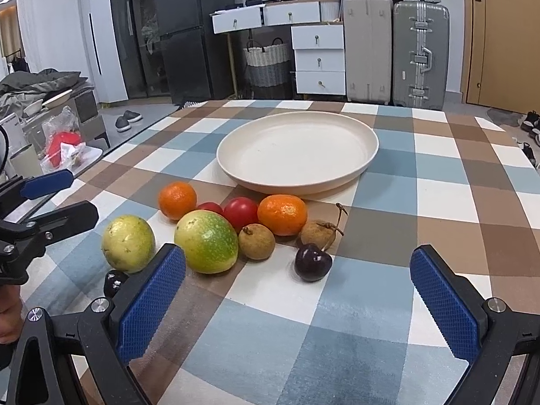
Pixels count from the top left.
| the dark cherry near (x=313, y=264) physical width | 2.6 cm. |
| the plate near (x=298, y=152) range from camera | 35.6 cm. |
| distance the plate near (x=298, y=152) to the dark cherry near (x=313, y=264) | 19.6 cm. |
